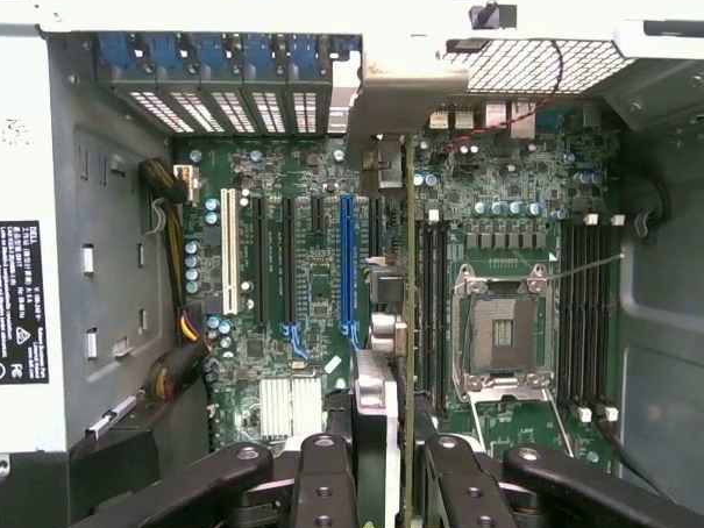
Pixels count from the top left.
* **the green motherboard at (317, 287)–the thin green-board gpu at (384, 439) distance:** 21.4 centimetres
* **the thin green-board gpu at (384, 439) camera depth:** 12.0 centimetres
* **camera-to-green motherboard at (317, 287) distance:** 33.0 centimetres
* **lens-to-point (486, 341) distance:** 33.9 centimetres
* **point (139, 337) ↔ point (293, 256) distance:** 11.5 centimetres
